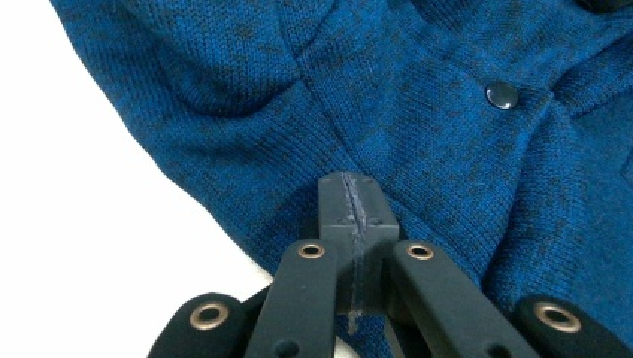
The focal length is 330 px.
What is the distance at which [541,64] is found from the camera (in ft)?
0.473

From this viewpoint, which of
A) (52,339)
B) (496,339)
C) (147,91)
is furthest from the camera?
(147,91)

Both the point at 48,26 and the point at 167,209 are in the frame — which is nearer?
the point at 167,209

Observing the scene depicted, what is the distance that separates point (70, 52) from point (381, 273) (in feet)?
0.489

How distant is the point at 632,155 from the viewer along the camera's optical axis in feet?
0.455

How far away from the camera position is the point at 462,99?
0.435 ft

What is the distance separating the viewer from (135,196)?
0.376 ft

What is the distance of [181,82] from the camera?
119 millimetres

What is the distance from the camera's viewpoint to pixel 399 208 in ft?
0.327

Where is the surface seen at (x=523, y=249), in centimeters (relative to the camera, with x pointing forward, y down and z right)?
(9.8, 2.1, 6.3)

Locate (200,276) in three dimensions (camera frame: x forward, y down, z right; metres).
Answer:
(0.108, 0.033, -0.039)

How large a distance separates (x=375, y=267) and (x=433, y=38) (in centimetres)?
11.4

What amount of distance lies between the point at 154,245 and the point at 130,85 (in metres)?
0.061

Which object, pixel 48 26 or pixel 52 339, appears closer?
pixel 52 339

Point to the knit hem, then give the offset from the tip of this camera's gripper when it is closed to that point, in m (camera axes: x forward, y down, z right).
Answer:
[418, 112], offset (0.017, -0.034, 0.032)

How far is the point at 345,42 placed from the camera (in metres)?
0.131

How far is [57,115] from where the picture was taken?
0.123 meters

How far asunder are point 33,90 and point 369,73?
5.23 inches
